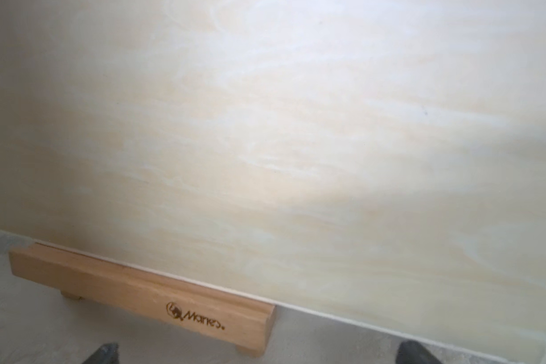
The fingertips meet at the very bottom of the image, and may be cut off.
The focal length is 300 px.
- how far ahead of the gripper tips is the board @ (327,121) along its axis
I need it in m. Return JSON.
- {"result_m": 0.079}
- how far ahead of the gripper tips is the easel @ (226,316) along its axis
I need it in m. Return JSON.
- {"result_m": 0.060}
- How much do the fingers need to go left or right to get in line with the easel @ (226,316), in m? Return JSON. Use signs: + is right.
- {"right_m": -0.020}
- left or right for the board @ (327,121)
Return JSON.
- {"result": "right"}
